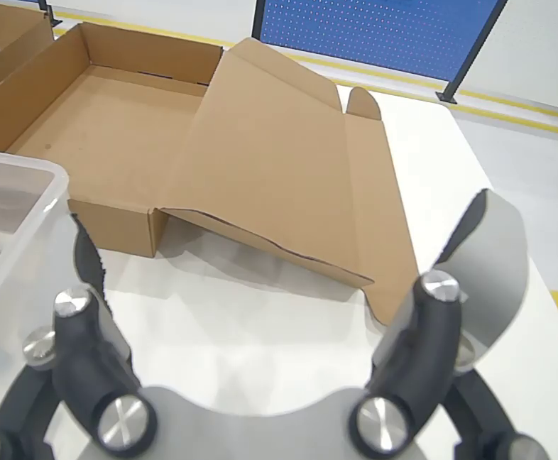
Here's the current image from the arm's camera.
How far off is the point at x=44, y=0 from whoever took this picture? about 2061 mm
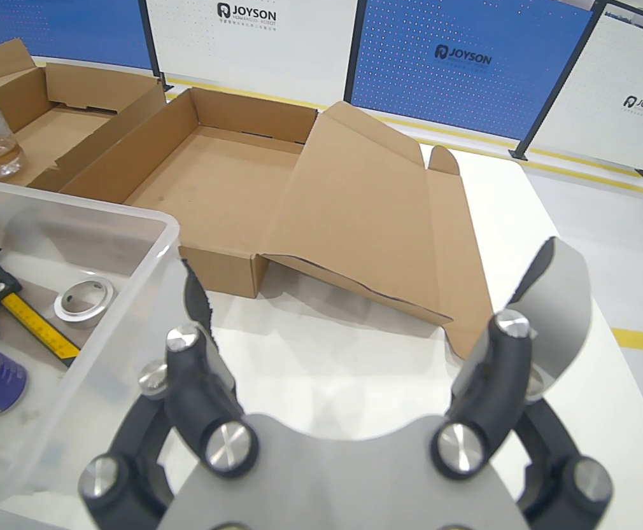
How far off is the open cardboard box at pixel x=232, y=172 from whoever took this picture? about 452 mm
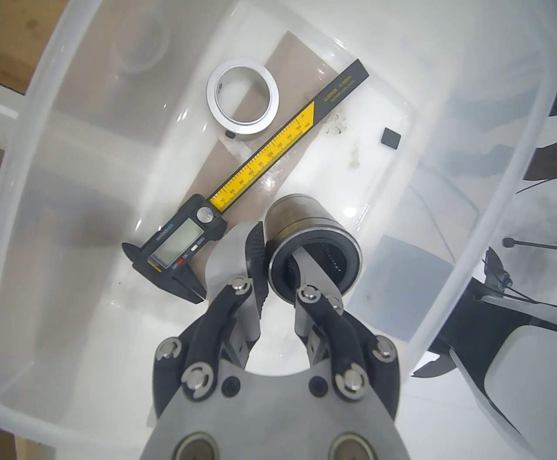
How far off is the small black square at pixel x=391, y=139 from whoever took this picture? about 178 mm
